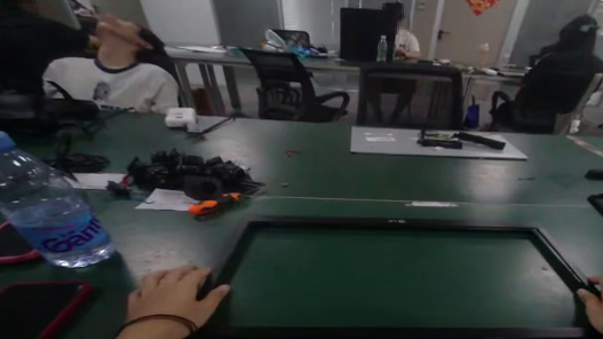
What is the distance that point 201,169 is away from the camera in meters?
0.764

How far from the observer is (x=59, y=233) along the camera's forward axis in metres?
0.467

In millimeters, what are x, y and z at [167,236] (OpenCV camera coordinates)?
(-196, 138, 573)

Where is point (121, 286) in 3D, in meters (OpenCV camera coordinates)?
(-0.224, 0.195, 0.468)

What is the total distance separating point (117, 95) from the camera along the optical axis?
1.939m

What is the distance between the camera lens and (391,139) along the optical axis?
1.059 meters

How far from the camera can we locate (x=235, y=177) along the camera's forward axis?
74.1 centimetres

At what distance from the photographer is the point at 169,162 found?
784 mm

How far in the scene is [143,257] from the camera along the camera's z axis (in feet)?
1.704

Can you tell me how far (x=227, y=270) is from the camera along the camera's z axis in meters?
0.446

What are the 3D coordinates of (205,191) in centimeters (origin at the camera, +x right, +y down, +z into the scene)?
(-15.7, 5.6, 66.6)

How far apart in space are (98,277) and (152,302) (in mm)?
154

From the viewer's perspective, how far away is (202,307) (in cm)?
35.3
